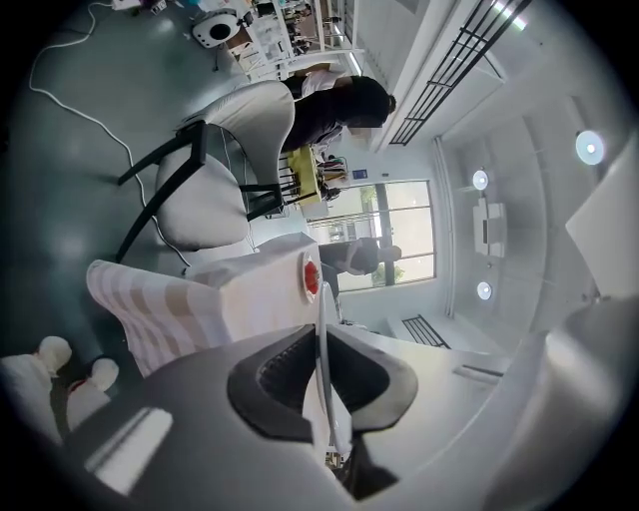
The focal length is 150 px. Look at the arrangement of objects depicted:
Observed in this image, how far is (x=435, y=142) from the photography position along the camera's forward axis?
3318mm

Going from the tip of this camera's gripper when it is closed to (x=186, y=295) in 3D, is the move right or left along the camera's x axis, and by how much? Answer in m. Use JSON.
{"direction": "left", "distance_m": 0.129}

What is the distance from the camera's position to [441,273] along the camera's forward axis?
4.273 metres

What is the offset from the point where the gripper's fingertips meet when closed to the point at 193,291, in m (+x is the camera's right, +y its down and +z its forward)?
(-0.119, -0.019, -0.004)

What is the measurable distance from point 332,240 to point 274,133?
4.226 metres

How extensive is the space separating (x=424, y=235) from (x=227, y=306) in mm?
5536

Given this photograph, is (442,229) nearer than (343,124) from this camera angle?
No

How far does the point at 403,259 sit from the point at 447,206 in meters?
2.241

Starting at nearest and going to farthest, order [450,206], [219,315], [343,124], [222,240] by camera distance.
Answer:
[219,315], [222,240], [343,124], [450,206]

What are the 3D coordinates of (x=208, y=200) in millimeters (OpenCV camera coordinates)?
(-370, -172, 414)

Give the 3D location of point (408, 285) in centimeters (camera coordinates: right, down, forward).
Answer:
(290.0, 110.8, 448.9)

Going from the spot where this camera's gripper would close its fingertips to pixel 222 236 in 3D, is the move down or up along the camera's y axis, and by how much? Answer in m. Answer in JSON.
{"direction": "up", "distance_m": 0.110}

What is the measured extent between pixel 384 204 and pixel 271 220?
12.154 feet

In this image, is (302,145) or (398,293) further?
(398,293)

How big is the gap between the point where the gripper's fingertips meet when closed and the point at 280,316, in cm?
13.7

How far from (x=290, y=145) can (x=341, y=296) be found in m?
4.336

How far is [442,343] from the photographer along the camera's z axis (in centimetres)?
313.3

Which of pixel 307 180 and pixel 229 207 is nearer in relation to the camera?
pixel 229 207

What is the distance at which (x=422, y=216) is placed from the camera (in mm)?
4274

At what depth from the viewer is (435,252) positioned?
431.1cm

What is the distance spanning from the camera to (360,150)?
384.3 cm

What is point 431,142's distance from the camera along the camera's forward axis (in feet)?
11.429

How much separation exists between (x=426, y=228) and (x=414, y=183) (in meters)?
1.507

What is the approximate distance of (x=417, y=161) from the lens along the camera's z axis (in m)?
3.778

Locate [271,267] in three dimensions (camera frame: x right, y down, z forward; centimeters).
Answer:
(-7.2, 2.3, 21.3)

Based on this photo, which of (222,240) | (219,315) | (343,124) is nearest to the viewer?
(219,315)

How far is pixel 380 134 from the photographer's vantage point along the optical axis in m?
3.109
